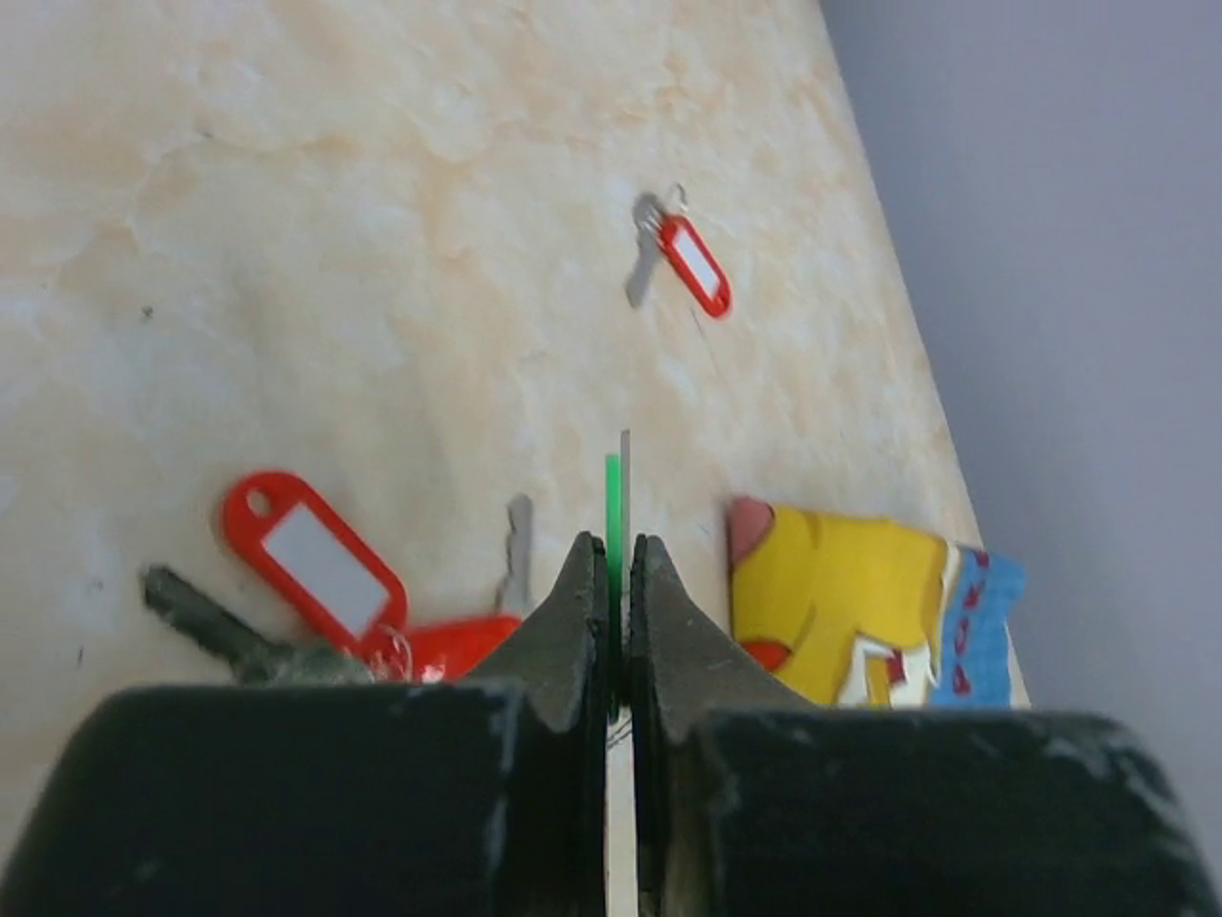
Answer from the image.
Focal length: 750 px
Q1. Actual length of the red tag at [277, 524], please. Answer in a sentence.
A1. The estimate for the length of the red tag at [277, 524] is 5.1 centimetres.

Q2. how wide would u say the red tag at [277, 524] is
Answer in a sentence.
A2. Measured across, the red tag at [277, 524] comes to 2.0 centimetres.

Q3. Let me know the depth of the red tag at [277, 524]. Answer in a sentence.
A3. The red tag at [277, 524] has a depth from the camera of 15.5 centimetres.

